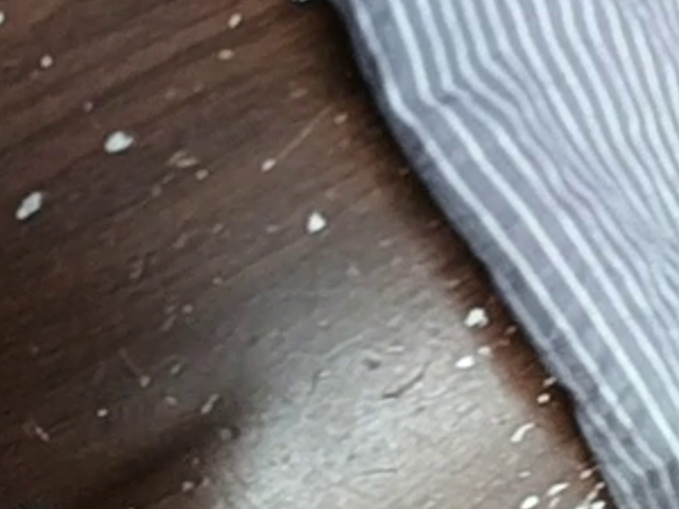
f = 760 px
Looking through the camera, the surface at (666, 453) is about 0.173 meters away.
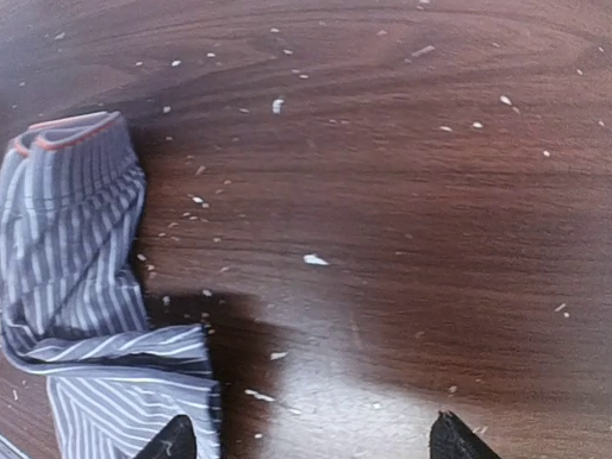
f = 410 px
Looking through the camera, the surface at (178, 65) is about 0.190 meters away.
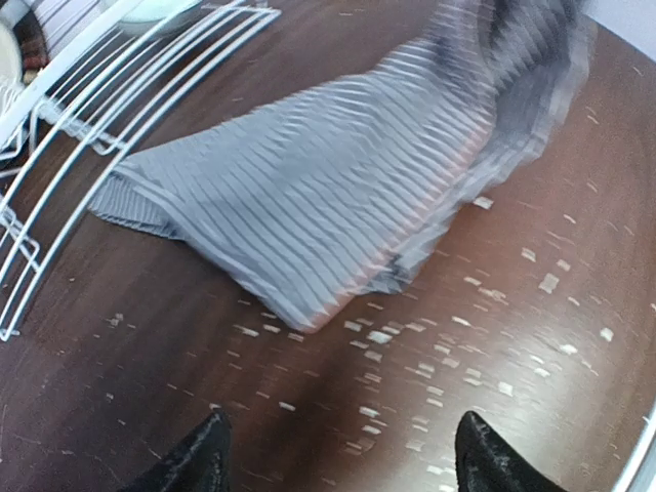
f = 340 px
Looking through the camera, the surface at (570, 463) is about 0.141 meters away.
